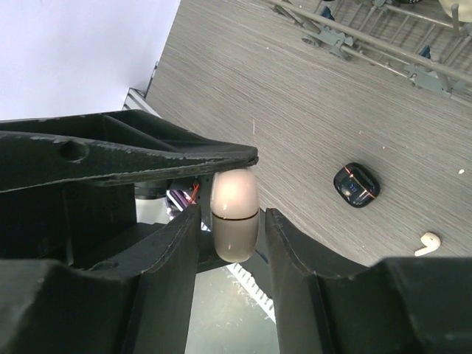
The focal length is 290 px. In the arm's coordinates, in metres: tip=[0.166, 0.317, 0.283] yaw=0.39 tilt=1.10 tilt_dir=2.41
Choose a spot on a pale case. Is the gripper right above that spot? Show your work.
Pale case: at (234, 214)
Where the gripper would land: (231, 211)
Gap right in the image ≈ 0.017 m
Gap up in the image ≈ 0.000 m
Image right, in the arm's axes = (cos(yaw), sin(yaw)) = (cos(0.39), sin(0.39)) = (0.925, 0.380)
Image up, in the arm's axes = (-sin(yaw), cos(yaw)) = (-0.380, 0.925)
Move = gap right * image right + gap up * image up = 0.017 * (0.925, 0.380) + 0.000 * (-0.380, 0.925) = (0.016, 0.006) m
Target = tip + move = (0.166, 0.317) + (0.016, 0.006) = (0.182, 0.323) m
Length of the move = sqrt(0.016^2 + 0.006^2) = 0.017 m
Lined up (within 0.02 m)? 0.017 < 0.02, so yes
